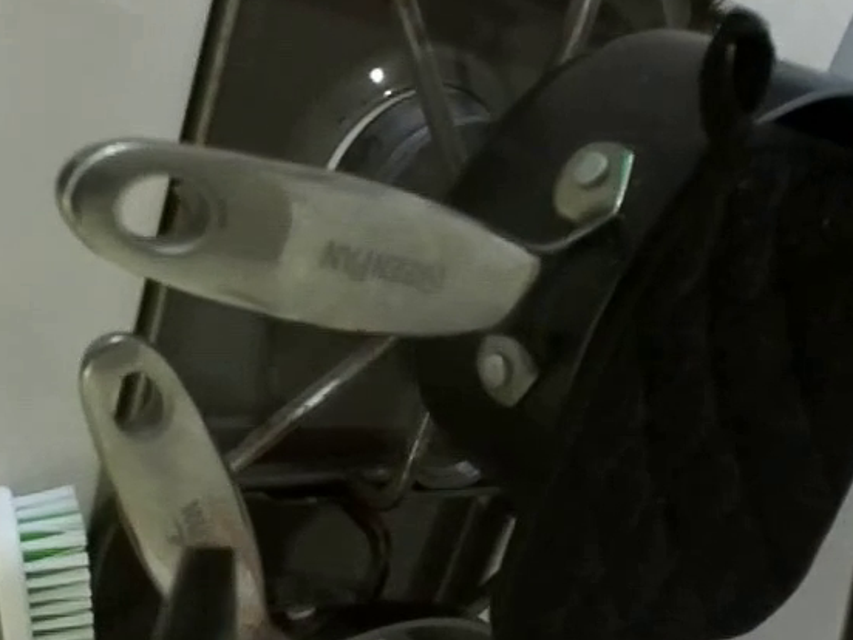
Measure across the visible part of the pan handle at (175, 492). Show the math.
Physical span ~ 2.7 cm
Edge pixels: (121, 517), (227, 469)
Span in pixels = sqrt((227 - 121)**2 + (517 - 469)**2) = 116 px
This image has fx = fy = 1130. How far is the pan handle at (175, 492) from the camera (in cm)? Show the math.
Distance = focal length * physical span / span in pixels = 1130 * 2.7 / 116 = 26.3 cm
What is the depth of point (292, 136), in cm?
36.6
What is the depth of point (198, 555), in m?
0.15
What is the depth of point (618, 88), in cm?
32.0
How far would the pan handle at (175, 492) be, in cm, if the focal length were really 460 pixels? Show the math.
Distance = focal length * physical span / span in pixels = 460 * 2.7 / 116 = 10.7 cm
